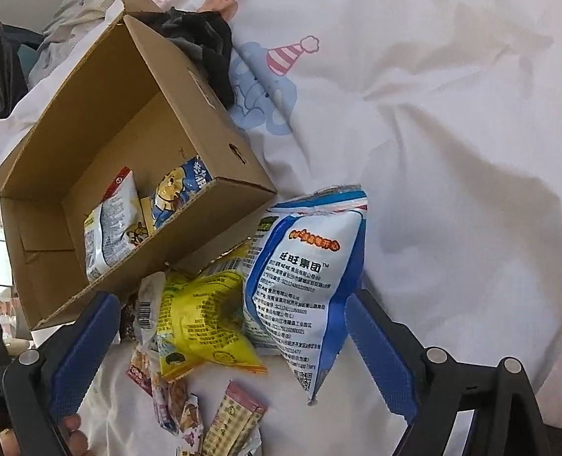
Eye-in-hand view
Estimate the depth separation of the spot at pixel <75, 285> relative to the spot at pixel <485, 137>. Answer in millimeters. 172
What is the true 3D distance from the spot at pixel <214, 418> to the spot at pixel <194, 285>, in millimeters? 111
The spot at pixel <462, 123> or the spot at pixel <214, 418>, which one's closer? spot at pixel <462, 123>
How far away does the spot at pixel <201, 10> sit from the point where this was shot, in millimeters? 318
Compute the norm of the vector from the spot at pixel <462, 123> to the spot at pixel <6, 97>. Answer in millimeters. 921
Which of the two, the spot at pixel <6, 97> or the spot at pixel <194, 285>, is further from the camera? spot at pixel <6, 97>
